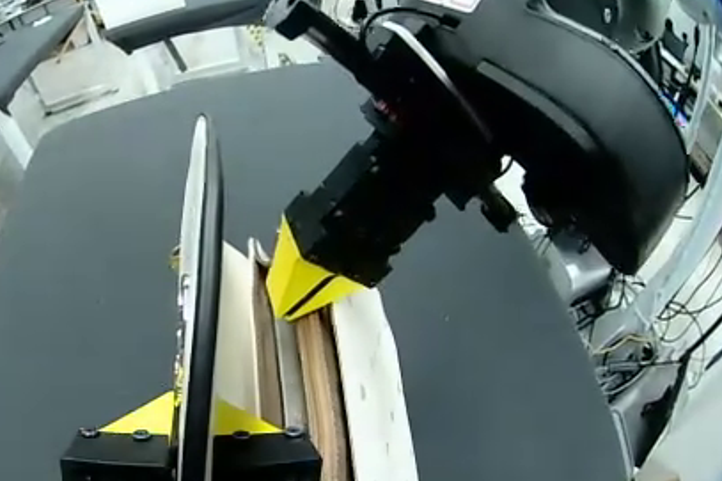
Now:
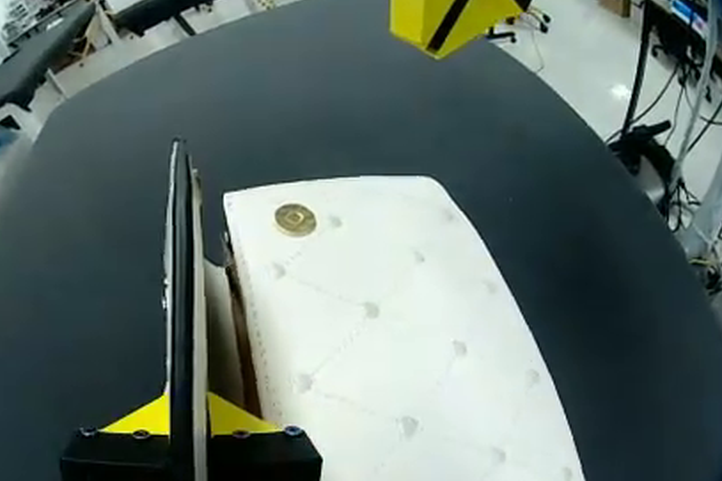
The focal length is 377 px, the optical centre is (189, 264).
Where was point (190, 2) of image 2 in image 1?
[183, 29]
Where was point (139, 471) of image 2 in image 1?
on the gripper
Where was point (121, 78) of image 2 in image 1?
[117, 116]
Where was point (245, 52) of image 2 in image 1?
[241, 118]
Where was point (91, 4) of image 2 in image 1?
[80, 6]
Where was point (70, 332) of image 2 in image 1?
[78, 377]
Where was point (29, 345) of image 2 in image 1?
[37, 383]
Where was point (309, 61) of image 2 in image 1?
[299, 143]
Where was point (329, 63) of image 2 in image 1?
[317, 149]
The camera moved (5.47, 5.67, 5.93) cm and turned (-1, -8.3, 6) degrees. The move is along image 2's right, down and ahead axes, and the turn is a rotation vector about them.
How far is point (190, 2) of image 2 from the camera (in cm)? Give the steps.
In image 1: (183, 29)
Lens distortion: too large to triangulate
Depth by eye ≈ 114.3 cm
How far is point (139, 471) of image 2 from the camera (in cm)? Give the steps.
In image 1: it moves with the camera, so can't triangulate
Depth by eye ≈ 7.3 cm
